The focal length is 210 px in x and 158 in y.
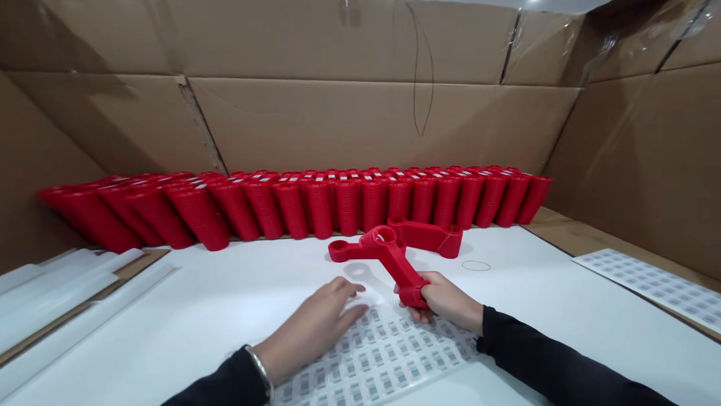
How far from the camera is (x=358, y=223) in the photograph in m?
0.502

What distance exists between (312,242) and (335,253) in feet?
0.367

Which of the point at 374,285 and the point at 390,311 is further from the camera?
the point at 374,285

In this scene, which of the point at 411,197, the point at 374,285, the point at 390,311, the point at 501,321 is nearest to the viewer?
the point at 501,321

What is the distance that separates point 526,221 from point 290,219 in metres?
0.610

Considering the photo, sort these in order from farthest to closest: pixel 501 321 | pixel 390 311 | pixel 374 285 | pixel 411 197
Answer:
pixel 411 197, pixel 374 285, pixel 390 311, pixel 501 321

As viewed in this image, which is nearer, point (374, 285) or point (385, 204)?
point (374, 285)

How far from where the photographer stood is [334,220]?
1.675 feet

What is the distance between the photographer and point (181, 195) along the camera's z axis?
42.2 cm

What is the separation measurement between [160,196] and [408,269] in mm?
517

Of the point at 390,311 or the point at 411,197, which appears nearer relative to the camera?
the point at 390,311

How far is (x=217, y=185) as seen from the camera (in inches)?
18.17

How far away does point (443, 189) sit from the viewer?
0.472 meters

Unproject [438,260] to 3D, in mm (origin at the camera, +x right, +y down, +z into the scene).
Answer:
(158, 155, 408)

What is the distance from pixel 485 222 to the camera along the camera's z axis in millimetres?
524

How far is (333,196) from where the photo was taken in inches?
18.92

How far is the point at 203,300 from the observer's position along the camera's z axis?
0.360 meters

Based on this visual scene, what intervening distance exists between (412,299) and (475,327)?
0.075 metres

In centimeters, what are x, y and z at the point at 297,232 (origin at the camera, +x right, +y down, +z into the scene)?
(-14.8, 9.5, 51.7)

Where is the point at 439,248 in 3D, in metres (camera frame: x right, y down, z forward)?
(0.163, 0.124, 0.412)

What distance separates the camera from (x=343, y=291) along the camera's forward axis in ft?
0.903

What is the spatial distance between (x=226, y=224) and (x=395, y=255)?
0.423m

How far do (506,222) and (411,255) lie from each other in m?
0.307
